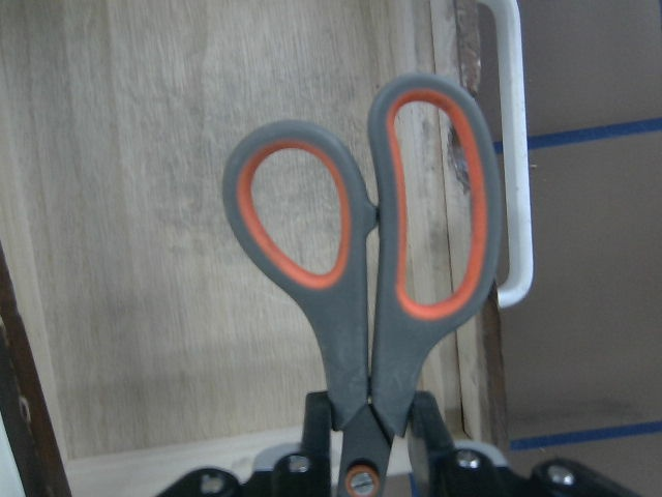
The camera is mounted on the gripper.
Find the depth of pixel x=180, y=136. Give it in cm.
~26.2 centimeters
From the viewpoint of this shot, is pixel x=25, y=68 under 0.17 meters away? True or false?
false
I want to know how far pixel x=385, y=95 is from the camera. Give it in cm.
~13.9 centimeters
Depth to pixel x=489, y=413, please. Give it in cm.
~22.7 centimeters
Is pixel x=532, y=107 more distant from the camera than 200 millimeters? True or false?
true
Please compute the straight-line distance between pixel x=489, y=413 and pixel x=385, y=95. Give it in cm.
~16.2 centimeters
